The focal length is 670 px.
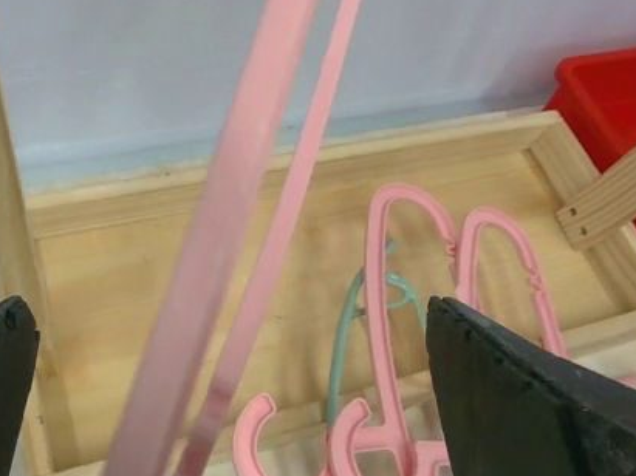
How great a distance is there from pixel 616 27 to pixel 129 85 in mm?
569

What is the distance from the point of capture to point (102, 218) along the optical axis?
56.4 cm

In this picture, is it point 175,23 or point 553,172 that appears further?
point 553,172

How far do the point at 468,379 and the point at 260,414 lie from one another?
320 millimetres

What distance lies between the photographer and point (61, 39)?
1.687 ft

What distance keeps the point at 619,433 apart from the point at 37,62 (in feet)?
1.776

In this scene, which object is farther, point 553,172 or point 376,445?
point 553,172

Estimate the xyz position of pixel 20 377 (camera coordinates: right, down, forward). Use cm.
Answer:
(-6.1, 2.9, 13.1)

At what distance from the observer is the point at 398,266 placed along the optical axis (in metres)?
0.637

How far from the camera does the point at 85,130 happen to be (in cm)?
61.3

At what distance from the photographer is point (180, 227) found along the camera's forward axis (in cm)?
59.6

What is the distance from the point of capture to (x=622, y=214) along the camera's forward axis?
64.0cm

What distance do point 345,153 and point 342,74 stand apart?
106mm

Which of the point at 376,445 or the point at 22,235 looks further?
the point at 376,445

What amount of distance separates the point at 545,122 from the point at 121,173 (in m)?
0.433

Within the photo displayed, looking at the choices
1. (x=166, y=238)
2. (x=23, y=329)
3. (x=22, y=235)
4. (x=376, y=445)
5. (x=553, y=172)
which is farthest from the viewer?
(x=553, y=172)

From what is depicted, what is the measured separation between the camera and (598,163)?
27.71 inches

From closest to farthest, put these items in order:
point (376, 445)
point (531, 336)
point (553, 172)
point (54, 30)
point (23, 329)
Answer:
1. point (23, 329)
2. point (376, 445)
3. point (54, 30)
4. point (531, 336)
5. point (553, 172)

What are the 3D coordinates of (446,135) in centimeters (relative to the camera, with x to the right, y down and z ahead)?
(12.3, -10.1, 67.4)

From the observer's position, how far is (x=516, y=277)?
66.5cm

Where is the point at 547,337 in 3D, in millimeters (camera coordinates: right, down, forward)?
(184, 81, 575)

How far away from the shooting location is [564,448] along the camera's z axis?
93 mm

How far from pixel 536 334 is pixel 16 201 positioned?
0.504 m
